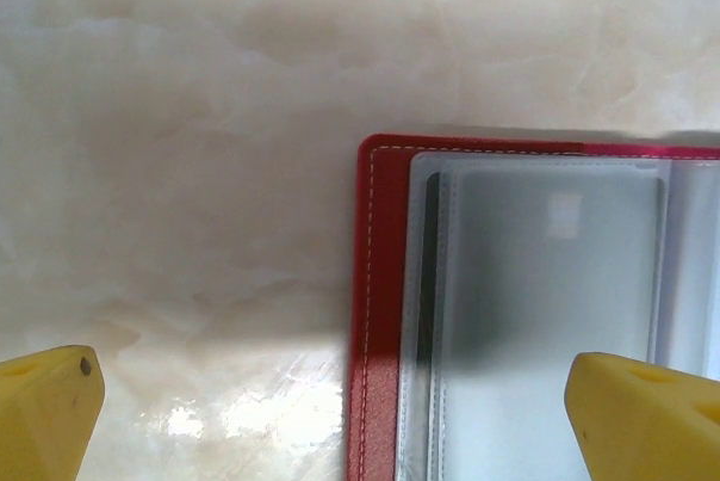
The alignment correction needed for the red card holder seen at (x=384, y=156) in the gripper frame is 1.2 cm to the right and 3.1 cm up.
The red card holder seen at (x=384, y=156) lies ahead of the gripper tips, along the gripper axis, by 4.1 cm.
